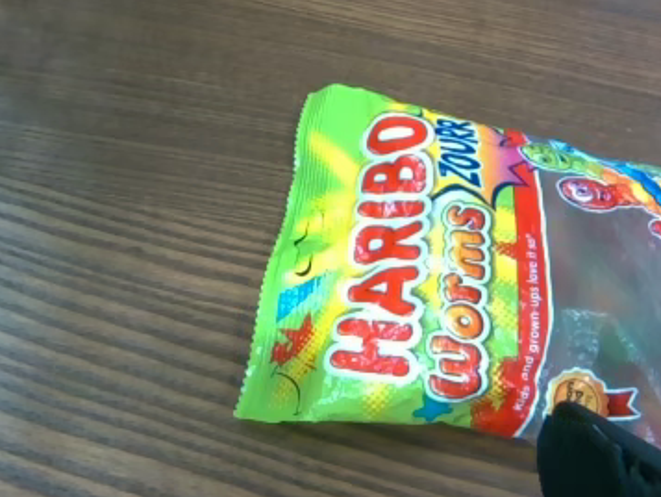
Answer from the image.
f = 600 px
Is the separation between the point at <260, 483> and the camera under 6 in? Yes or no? no
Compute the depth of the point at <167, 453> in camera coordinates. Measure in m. 0.185 m
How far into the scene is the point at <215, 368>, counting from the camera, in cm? 20.0 cm
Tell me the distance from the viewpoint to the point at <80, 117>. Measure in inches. 9.0 in
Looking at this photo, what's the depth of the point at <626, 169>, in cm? 23.5 cm
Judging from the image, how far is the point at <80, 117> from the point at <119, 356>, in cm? 10.0 cm
